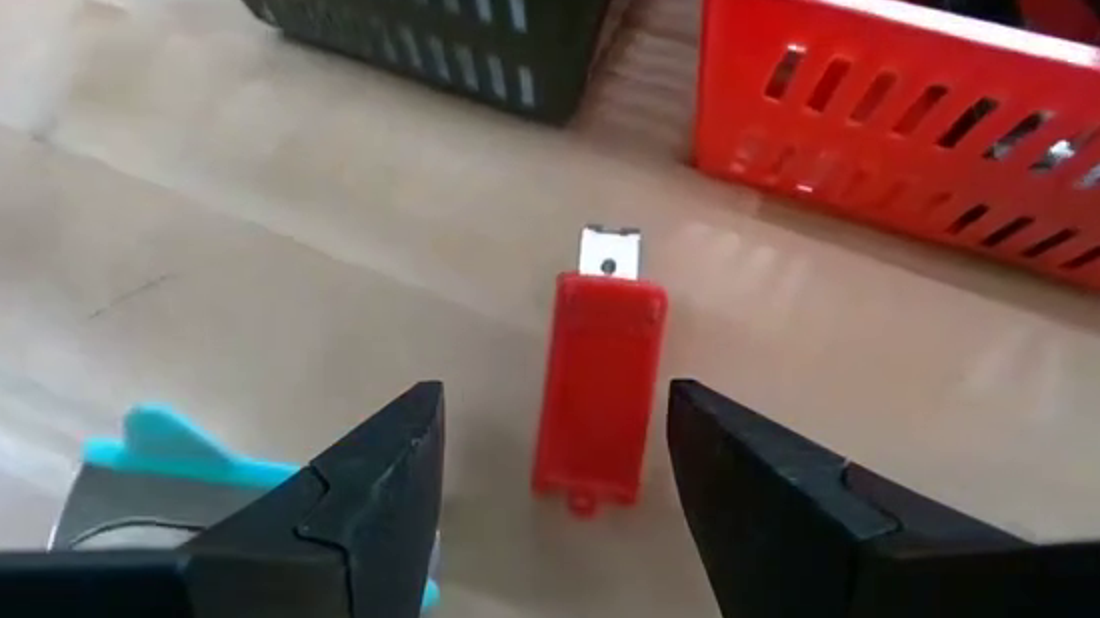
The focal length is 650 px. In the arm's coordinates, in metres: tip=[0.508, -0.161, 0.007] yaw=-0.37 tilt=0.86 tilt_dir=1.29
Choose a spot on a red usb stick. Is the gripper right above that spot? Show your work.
Red usb stick: pixel (599, 387)
Spot straight below the gripper: (566, 405)
Gap right in the picture ≈ 0.004 m
Gap up in the picture ≈ 0.000 m
Picture right, in the arm's axes = (cos(yaw), sin(yaw)) = (cos(-0.37), sin(-0.37)) = (0.932, -0.362)
Picture up, in the arm's axes = (-sin(yaw), cos(yaw)) = (0.362, 0.932)
Move = gap right × picture right + gap up × picture up = 0.004 × (0.932, -0.362) + 0.000 × (0.362, 0.932) = (0.004, -0.001) m
New position = tip + move = (0.508, -0.161) + (0.004, -0.001) = (0.512, -0.162) m
Length of the move = √(0.004² + (-0.001)²) = 0.004 m
Lined up (within 0.02 m)? 0.004 < 0.02, so yes
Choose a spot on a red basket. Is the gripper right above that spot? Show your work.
Red basket: pixel (933, 85)
Spot straight below the gripper: (566, 405)
Gap right in the picture ≈ 0.056 m
Gap up in the picture ≈ 0.038 m
Picture right, in the arm's axes = (cos(yaw), sin(yaw)) = (cos(-0.37), sin(-0.37)) = (0.932, -0.362)
Picture up, in the arm's axes = (-sin(yaw), cos(yaw)) = (0.362, 0.932)
Move = gap right × picture right + gap up × picture up = 0.056 × (0.932, -0.362) + 0.038 × (0.362, 0.932) = (0.066, 0.015) m
New position = tip + move = (0.508, -0.161) + (0.066, 0.015) = (0.574, -0.146) m
Length of the move = √(0.066² + 0.015²) = 0.068 m
Lined up (within 0.02 m)? 0.068 ≥ 0.02, so no
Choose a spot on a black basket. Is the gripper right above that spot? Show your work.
Black basket: pixel (433, 25)
Spot straight below the gripper: (566, 405)
Gap right in the picture ≈ -0.024 m
Gap up in the picture ≈ 0.075 m
Picture right, in the arm's axes = (cos(yaw), sin(yaw)) = (cos(-0.37), sin(-0.37)) = (0.932, -0.362)
Picture up, in the arm's axes = (-sin(yaw), cos(yaw)) = (0.362, 0.932)
Move = gap right × picture right + gap up × picture up = -0.024 × (0.932, -0.362) + 0.075 × (0.362, 0.932) = (0.005, 0.079) m
New position = tip + move = (0.508, -0.161) + (0.005, 0.079) = (0.513, -0.082) m
Length of the move = √(0.005² + 0.079²) = 0.079 m
Lined up (within 0.02 m)? 0.079 ≥ 0.02, so no
